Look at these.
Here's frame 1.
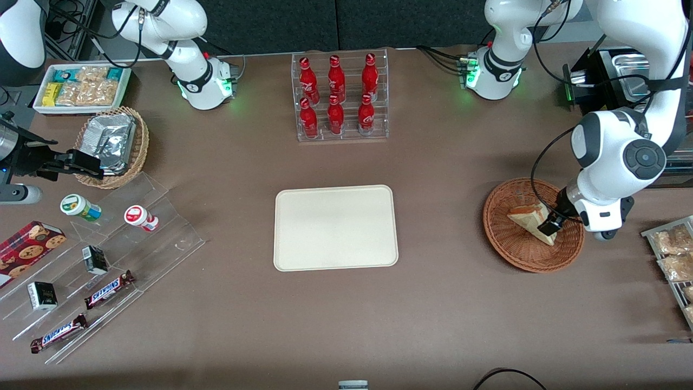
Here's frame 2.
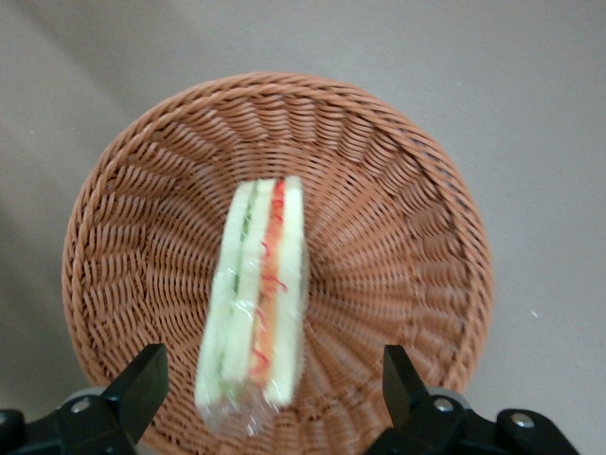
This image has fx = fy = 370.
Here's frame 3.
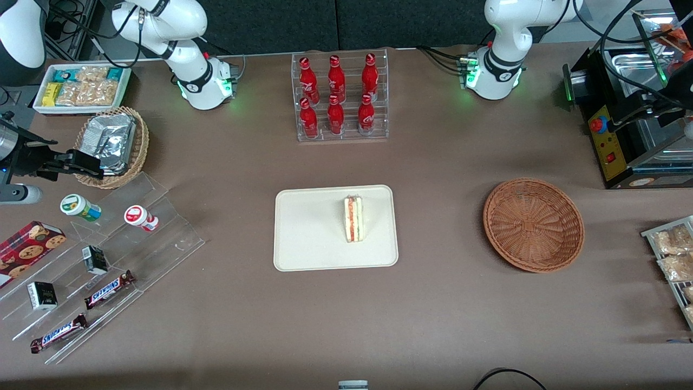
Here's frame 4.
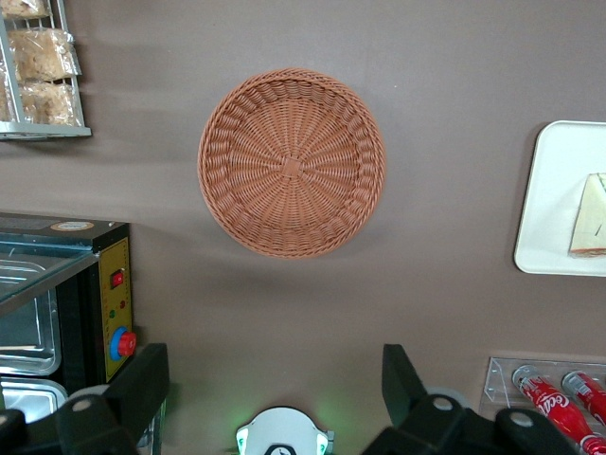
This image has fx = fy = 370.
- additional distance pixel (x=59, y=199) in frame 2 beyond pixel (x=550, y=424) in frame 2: 206 millimetres
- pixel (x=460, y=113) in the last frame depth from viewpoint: 603 millimetres
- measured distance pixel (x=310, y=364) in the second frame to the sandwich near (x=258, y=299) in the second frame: 120 millimetres
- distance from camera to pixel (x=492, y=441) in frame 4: 96 millimetres
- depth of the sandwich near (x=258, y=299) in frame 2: 204 millimetres
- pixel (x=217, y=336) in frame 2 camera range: 191 millimetres
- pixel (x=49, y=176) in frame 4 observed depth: 636 millimetres
